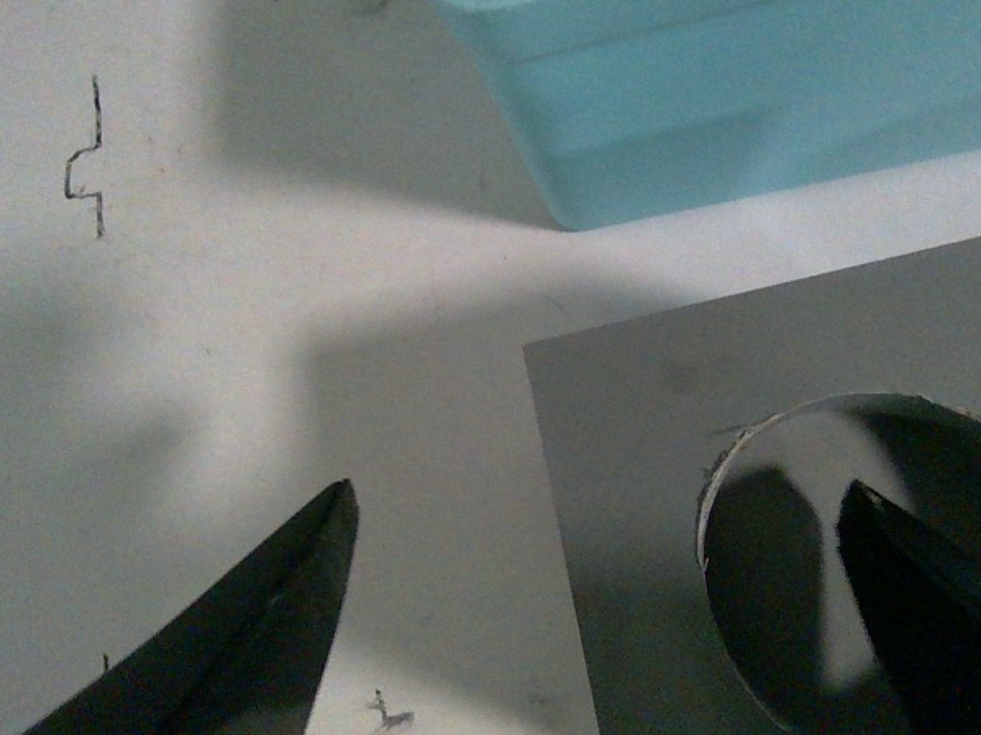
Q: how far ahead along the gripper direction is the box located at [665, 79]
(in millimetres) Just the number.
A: 58
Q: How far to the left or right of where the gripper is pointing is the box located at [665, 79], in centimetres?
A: right by 2
